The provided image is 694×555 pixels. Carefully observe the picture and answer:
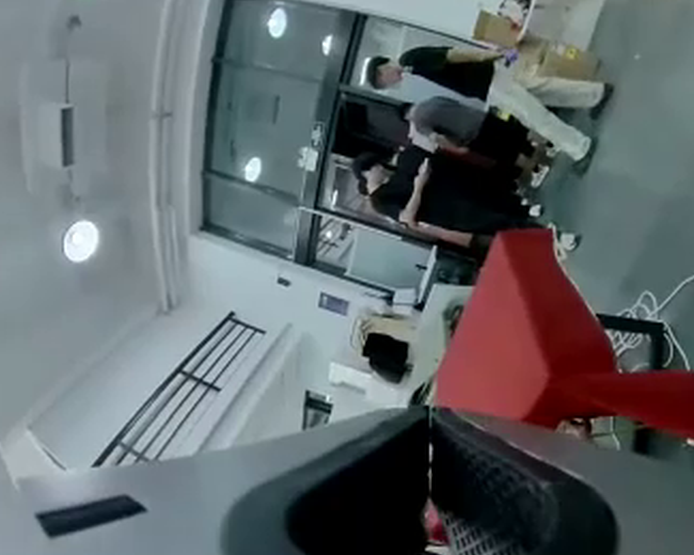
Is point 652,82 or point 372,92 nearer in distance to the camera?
point 652,82

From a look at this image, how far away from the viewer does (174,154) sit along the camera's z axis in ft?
14.366

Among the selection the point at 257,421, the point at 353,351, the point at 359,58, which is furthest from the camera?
the point at 353,351

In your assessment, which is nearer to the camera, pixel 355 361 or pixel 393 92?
pixel 393 92

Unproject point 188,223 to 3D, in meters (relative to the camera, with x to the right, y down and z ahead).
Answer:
(-2.443, -0.791, 4.917)

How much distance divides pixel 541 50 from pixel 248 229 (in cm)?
454.9

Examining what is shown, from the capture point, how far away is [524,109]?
1752 millimetres

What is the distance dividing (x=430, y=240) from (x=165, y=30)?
4.253 m

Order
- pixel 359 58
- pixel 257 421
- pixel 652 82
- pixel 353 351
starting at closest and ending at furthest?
pixel 652 82 → pixel 359 58 → pixel 257 421 → pixel 353 351

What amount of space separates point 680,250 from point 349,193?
382.1cm

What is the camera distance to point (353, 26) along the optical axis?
320.3 cm

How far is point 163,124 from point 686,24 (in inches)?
209.06

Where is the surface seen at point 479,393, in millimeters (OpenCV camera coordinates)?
(305, 287, 711)

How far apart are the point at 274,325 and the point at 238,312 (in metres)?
0.687

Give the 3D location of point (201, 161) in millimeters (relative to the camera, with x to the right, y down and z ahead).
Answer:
(-2213, -1666, 4653)

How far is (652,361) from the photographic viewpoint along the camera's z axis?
78.9cm

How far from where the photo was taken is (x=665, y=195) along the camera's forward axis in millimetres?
943

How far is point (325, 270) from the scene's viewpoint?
4982 mm

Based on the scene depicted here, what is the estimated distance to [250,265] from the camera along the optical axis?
5.040 m

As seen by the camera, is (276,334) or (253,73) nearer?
(253,73)

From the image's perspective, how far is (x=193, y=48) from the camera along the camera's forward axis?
356.6cm

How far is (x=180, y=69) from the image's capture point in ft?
12.307

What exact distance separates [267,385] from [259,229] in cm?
227.6
